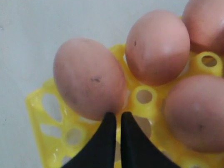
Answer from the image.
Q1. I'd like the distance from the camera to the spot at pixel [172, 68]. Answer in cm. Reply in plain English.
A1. Its depth is about 11.9 centimetres.

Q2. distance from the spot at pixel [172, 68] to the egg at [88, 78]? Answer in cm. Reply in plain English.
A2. Around 4.9 centimetres.

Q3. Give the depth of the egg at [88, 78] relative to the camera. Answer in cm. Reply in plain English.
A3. Approximately 11.4 centimetres.

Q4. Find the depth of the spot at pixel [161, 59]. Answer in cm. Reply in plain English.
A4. About 11.5 centimetres.

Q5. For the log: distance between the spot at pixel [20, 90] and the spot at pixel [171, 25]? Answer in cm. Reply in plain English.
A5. 15.3 centimetres

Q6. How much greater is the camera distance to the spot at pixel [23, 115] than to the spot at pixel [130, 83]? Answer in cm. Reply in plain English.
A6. by 5.6 centimetres

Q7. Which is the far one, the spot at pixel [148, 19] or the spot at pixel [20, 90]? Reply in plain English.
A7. The spot at pixel [20, 90], it's more distant.

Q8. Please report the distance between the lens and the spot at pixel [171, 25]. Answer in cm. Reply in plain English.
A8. The spot at pixel [171, 25] sits about 11.5 centimetres away.

